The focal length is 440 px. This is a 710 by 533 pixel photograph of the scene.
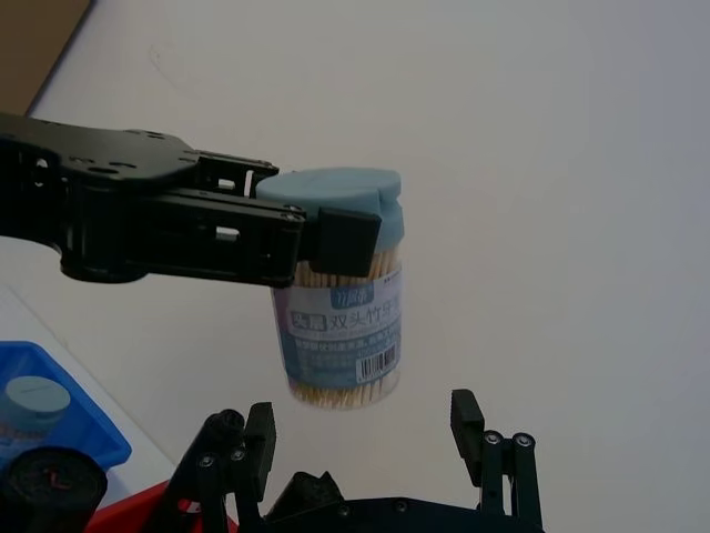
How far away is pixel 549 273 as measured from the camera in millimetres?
419

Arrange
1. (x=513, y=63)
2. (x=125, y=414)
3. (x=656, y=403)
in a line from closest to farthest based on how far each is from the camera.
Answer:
(x=656, y=403)
(x=513, y=63)
(x=125, y=414)

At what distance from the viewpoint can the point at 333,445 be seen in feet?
1.51

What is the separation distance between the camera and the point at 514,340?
16.57 inches

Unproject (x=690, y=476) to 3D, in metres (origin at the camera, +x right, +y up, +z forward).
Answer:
(0.282, -0.175, 0.362)

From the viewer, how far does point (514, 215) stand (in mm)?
437

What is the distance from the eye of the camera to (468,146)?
1.513 ft

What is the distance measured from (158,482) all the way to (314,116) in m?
0.46

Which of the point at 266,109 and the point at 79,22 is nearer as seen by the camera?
the point at 266,109

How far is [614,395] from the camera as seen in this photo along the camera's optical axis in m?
0.39

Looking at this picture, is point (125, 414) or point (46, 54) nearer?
point (125, 414)

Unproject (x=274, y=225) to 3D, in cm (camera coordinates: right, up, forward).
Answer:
(-1.4, 0.7, 7.8)

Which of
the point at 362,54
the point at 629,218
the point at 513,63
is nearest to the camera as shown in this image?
the point at 629,218

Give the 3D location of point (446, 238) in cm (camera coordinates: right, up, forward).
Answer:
(9.8, 3.0, 45.6)

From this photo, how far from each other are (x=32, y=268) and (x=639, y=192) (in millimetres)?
782

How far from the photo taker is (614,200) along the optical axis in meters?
0.41

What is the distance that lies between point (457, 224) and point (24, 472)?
390mm

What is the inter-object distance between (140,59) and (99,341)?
1.343ft

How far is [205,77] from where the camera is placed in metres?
0.59

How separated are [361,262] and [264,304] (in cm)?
43.8

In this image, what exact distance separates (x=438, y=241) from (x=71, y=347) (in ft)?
1.69

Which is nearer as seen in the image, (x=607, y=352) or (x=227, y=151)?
(x=607, y=352)

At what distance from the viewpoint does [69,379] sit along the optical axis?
43.1cm
